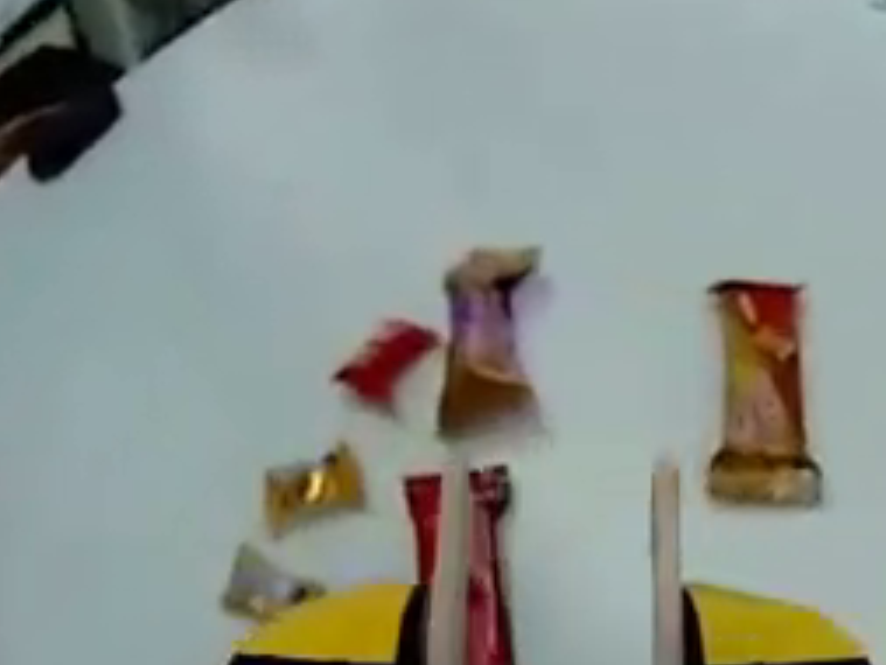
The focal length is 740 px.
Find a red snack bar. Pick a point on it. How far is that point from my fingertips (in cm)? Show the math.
Where the fingertips would meet: pixel (613, 548), depth ~ 12.8 cm
Red snack bar: pixel (386, 358), depth ~ 28.6 cm
Forward = object depth - fingertip depth = 28.6 - 12.8 = 15.8 cm
Right of the fingertips ~ -7.6 cm
Down from the fingertips ~ -1.1 cm
Distance = sqrt(forward**2 + right**2 + down**2) = sqrt(15.8**2 + (-7.6)**2 + (-1.1)**2) = 17.6 cm
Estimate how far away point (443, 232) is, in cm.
34.3
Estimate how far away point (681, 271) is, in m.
0.295
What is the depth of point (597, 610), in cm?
21.4
